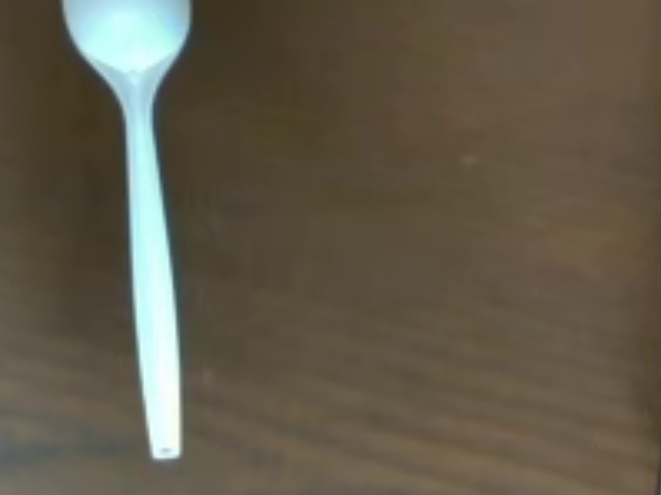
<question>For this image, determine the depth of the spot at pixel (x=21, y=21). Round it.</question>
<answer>About 12 inches</answer>
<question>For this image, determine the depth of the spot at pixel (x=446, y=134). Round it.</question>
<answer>About 13 inches</answer>
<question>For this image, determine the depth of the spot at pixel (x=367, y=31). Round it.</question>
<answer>About 13 inches</answer>
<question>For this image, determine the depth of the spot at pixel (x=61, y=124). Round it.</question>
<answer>About 12 inches</answer>
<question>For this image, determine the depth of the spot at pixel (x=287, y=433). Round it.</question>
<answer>About 12 inches</answer>
